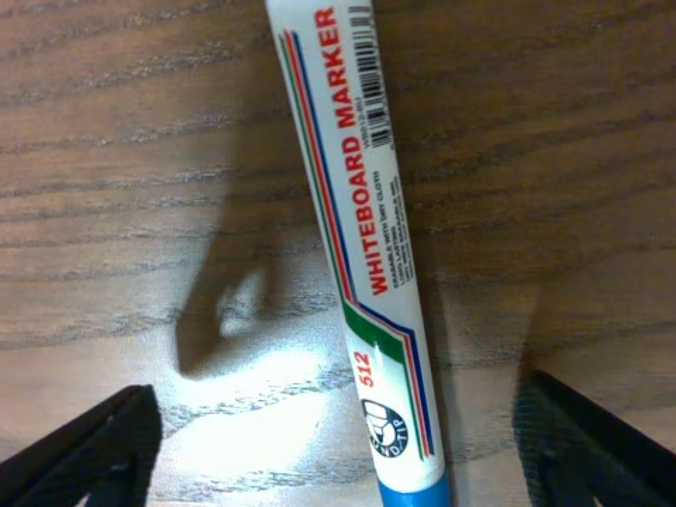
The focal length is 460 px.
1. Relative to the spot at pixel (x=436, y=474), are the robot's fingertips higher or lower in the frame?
Higher
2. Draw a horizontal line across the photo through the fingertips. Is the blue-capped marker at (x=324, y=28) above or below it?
Above
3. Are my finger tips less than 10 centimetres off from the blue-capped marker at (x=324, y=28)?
Yes
